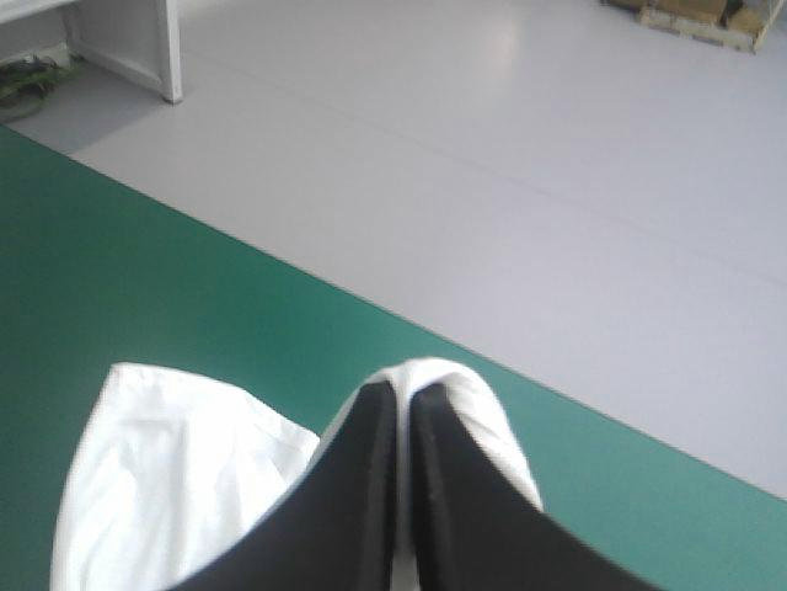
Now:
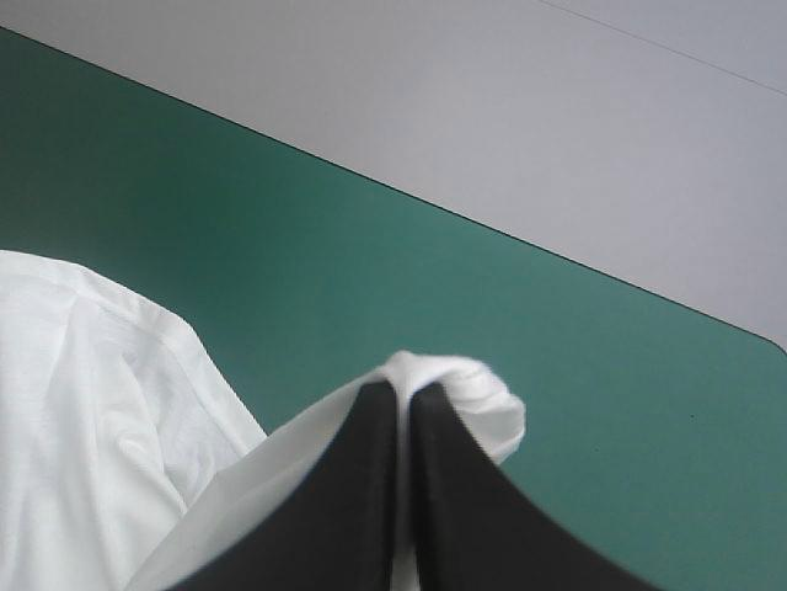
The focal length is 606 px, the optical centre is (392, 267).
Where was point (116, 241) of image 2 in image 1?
[268, 376]
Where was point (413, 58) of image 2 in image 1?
[492, 256]
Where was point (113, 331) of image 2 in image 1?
[267, 443]
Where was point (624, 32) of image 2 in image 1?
[663, 247]
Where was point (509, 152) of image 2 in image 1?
[569, 333]
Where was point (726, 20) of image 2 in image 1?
[751, 242]
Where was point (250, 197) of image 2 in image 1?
[366, 351]
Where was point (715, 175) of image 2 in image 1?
[745, 368]
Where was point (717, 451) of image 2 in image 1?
out of view
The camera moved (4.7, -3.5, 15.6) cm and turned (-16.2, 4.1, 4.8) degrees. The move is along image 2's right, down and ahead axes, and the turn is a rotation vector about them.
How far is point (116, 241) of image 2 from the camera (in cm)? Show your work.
In image 1: (268, 376)
Lens distortion: small
Without the rotation = (268, 376) rotated by (16.2, -4.1, -4.8) degrees = (226, 216)
Parallax in x = 226 − 116 = 110 px
Pixels from centre = 226 − 392 = -166 px
Depth = (focal length × move right − pixels from centre × move ahead) ÷ parallax = (606 × 4.7 − (-166) × 15.6) ÷ 110 = (2848.2 − (-2589.6)) ÷ 110 = 5437.8 ÷ 110 = 49.4 cm
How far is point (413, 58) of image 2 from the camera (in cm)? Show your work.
In image 1: (492, 256)
Lens distortion: small
Without the rotation = (492, 256) rotated by (16.2, -4.1, -4.8) degrees = (443, 73)
Parallax in x = 443 − 413 = 30 px
Pixels from centre = 443 − 392 = 51 px
Depth = (focal length × move right − pixels from centre × move ahead) ÷ parallax = (606 × 4.7 − 51 × 15.6) ÷ 30 = (2848.2 − 795.6) ÷ 30 = 2052.6 ÷ 30 = 68.4 cm
